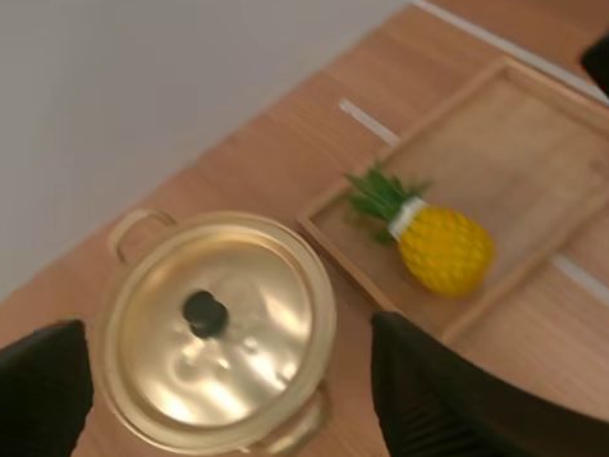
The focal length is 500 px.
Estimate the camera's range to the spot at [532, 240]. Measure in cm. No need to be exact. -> 40
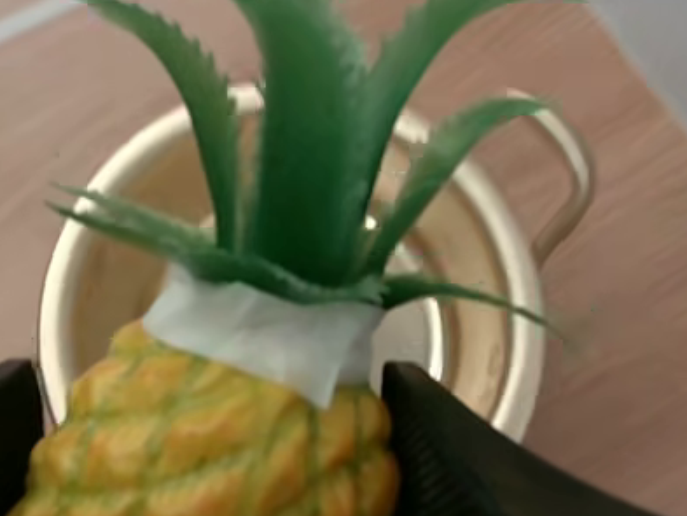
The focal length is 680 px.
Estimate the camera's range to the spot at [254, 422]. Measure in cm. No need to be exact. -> 9
